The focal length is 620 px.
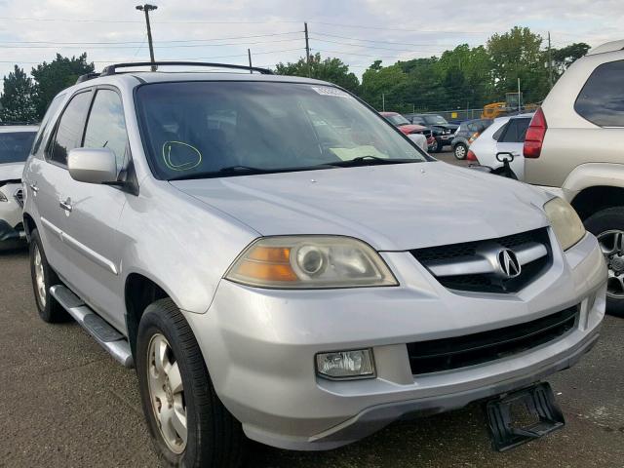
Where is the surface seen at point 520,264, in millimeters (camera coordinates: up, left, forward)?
(-115, -779, 2314)

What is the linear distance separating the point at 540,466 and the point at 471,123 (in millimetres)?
20846

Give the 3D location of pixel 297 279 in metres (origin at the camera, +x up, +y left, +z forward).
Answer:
(-0.15, 0.05, 2.09)

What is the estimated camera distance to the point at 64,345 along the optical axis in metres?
4.39

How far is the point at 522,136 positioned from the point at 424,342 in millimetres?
7989

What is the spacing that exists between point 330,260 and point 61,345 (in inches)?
118

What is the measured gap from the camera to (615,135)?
434cm

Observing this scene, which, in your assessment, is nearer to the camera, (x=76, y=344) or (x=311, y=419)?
(x=311, y=419)

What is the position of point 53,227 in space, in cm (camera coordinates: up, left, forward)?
(4, 171, 408)

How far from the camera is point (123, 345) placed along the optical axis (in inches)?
124

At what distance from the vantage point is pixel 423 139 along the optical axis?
4316 mm

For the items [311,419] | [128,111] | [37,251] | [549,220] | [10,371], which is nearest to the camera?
[311,419]

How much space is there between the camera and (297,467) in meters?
2.68

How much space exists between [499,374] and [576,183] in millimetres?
2775

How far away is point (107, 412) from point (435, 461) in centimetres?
173

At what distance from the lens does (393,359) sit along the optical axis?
2.02 metres

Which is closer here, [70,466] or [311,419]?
[311,419]

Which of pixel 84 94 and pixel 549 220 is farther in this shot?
pixel 84 94

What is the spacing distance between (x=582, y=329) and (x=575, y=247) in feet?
1.25

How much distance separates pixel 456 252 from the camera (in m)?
2.21

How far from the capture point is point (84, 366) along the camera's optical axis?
3986 millimetres

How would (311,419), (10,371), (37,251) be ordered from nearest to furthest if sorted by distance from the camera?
(311,419), (10,371), (37,251)

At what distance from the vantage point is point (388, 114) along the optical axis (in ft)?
81.0
